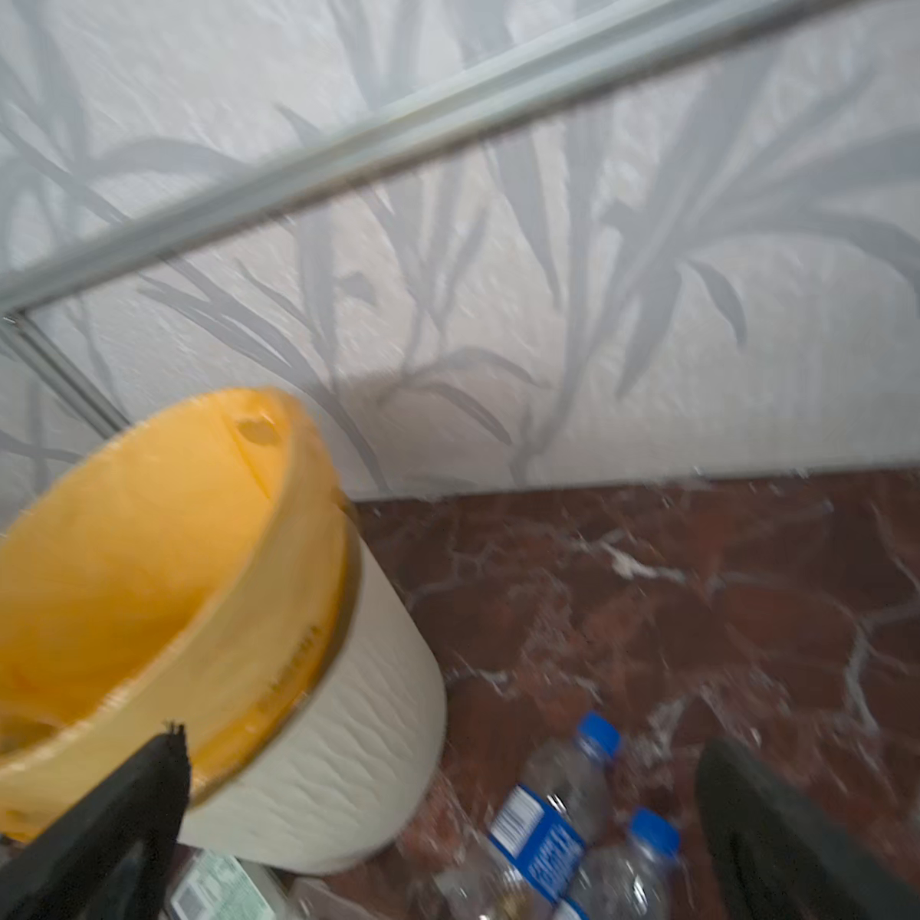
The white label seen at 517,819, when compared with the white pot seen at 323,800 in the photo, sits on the right.
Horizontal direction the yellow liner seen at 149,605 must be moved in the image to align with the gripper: right.
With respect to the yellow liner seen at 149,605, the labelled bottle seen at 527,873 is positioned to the right in the frame.
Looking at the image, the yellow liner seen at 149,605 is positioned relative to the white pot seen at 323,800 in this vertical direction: up.
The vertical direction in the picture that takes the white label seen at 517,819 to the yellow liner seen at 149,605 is up.
